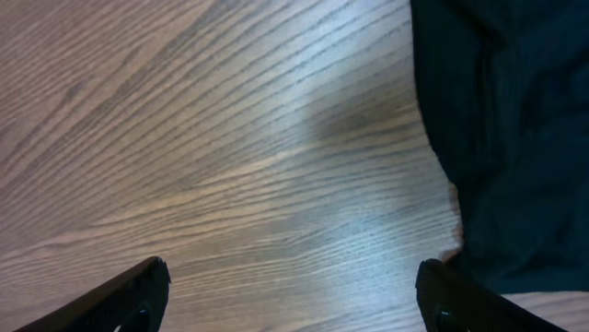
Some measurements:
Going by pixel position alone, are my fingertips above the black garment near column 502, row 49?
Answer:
no
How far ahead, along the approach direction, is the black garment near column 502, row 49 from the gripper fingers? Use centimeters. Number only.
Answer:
9.4
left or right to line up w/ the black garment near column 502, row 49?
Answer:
right
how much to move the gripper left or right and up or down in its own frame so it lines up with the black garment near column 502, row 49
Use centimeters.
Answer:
right: 10.9 and up: 6.2
